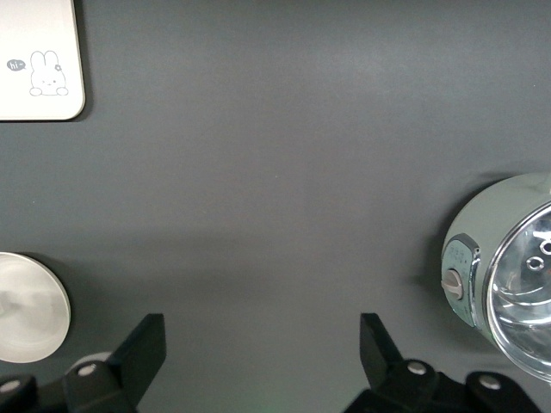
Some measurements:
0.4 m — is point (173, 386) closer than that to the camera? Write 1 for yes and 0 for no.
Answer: 0
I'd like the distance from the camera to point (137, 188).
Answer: 51.9 cm
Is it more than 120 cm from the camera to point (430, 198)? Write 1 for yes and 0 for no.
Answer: 0
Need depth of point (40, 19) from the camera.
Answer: 47.3 cm
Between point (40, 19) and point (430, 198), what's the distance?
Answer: 62.2 cm
